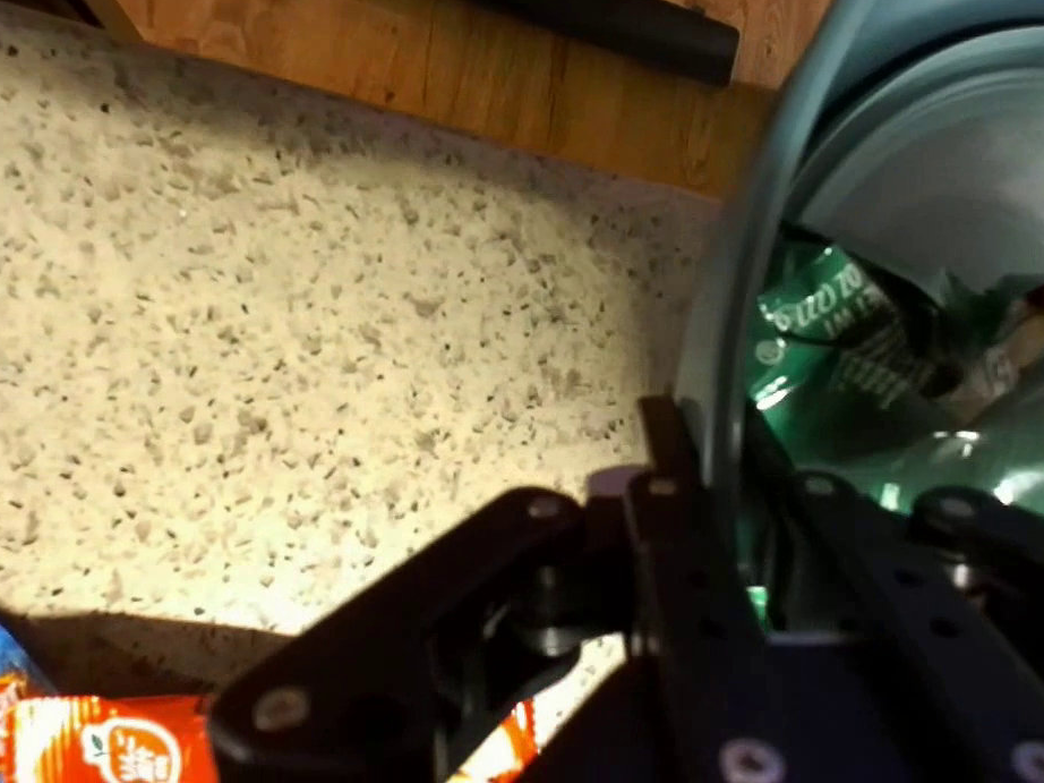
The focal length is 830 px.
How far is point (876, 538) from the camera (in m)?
0.11
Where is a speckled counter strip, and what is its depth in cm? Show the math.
Position in the image: (237, 320)
Edges: (104, 685), (271, 82)
Span in the image = √((271 - 104)² + (685 - 82)²) = 626 px
Physical span ≈ 16.8 cm
Distance from the camera = focal length × physical span / span in the image = 830 × 16.8 / 626 = 22.3 cm
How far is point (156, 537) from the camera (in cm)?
22.4
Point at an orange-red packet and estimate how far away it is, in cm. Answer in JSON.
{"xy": [86, 739], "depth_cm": 20.2}
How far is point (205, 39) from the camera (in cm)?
99.0
